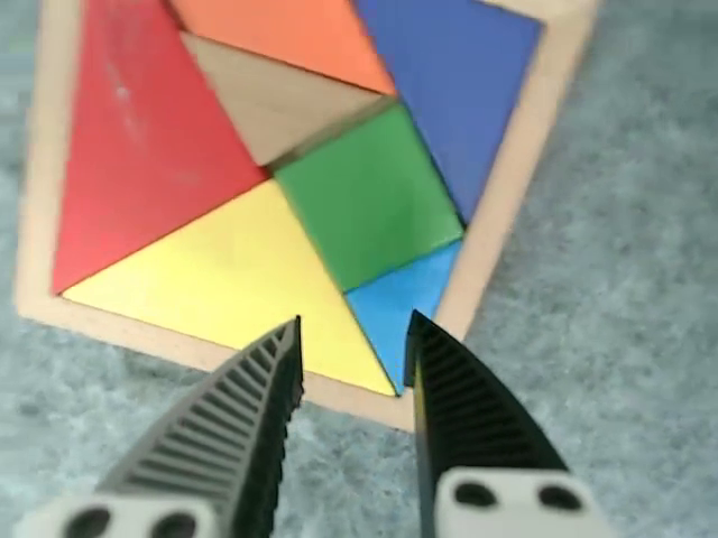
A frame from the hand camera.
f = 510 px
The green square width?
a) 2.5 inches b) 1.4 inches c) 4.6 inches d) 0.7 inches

b) 1.4 inches

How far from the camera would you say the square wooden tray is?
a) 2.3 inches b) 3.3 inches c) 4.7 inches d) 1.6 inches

c) 4.7 inches

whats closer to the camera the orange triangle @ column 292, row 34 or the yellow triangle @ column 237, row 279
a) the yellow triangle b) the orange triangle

b) the orange triangle

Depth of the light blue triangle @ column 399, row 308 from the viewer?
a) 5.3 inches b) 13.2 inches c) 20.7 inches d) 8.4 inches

a) 5.3 inches

